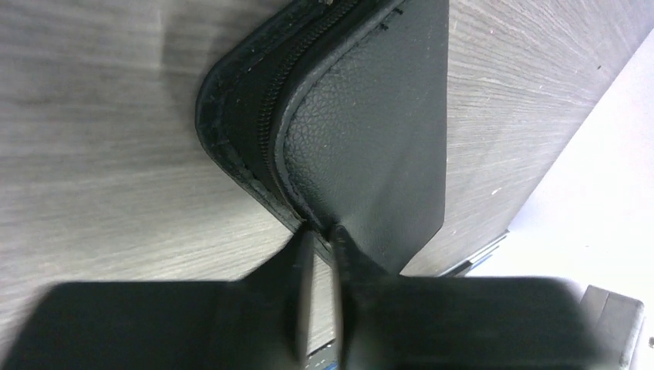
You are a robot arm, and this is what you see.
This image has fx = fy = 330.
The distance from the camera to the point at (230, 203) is 143 mm.
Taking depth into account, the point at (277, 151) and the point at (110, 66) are 50 mm apart.
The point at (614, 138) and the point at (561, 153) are 84 mm apart.
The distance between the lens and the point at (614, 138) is 601 mm.
